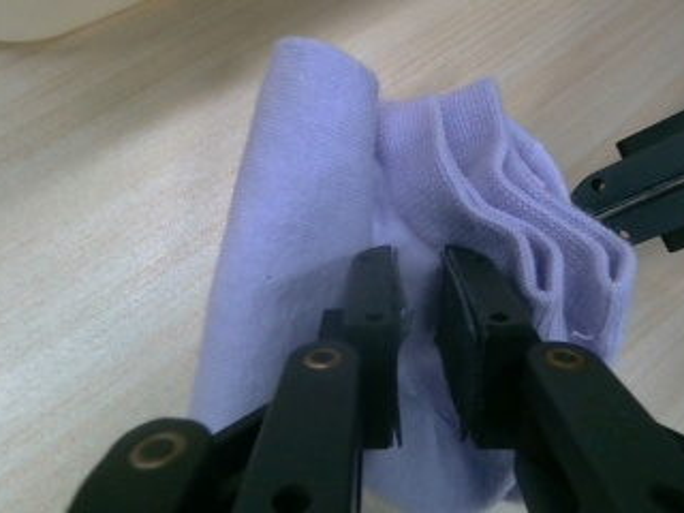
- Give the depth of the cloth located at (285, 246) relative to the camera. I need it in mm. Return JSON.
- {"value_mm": 85}
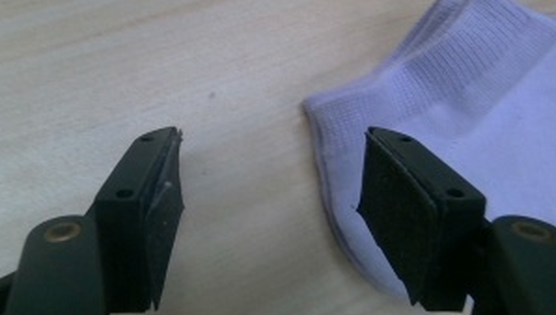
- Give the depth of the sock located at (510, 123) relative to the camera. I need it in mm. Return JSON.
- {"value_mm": 163}
